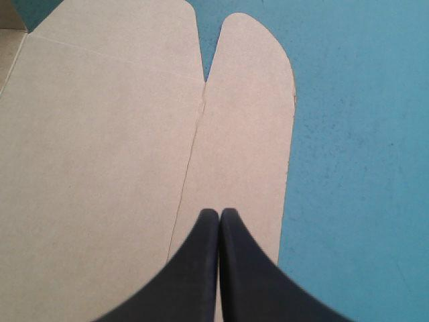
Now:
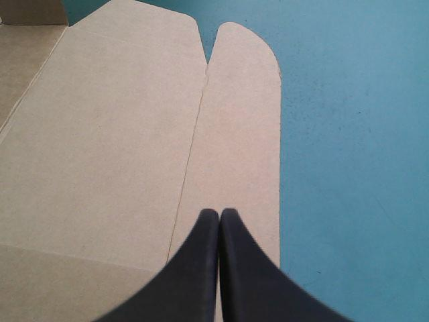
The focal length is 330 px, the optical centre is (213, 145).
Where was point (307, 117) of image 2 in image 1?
[329, 154]
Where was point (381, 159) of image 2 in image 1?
[411, 211]
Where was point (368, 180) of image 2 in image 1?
[392, 240]
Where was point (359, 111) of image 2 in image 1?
[393, 142]
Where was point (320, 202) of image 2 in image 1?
[334, 273]
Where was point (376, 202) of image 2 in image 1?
[397, 270]
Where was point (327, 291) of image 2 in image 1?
out of view
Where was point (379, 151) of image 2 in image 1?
[410, 201]
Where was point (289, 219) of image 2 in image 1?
hidden
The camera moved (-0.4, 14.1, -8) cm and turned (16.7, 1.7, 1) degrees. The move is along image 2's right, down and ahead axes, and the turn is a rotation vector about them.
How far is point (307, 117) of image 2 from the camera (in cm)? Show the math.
Match in image 1: (329, 154)
Lens distortion: small
Without the rotation = (329, 154) rotated by (-16.7, -1.7, -1) degrees = (325, 251)
Shift in y = 251 - 117 = 134 px
Pixels from centre = 251 - 145 = 106 px
Depth = (focal length * move down - pixels from centre * move ahead) / shift = (330 * 14.1 - 106 * (-8)) / 134 = (4653 - (-848)) / 134 = 5501 / 134 = 41.1 cm
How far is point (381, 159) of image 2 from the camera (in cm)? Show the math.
Match in image 1: (411, 211)
Lens distortion: small
Without the rotation = (411, 211) rotated by (-16.7, -1.7, -1) degrees = (420, 314)
Shift in y = 314 - 159 = 155 px
Pixels from centre = 314 - 145 = 169 px
Depth = (focal length * move down - pixels from centre * move ahead) / shift = (330 * 14.1 - 169 * (-8)) / 155 = (4653 - (-1352)) / 155 = 6005 / 155 = 38.7 cm
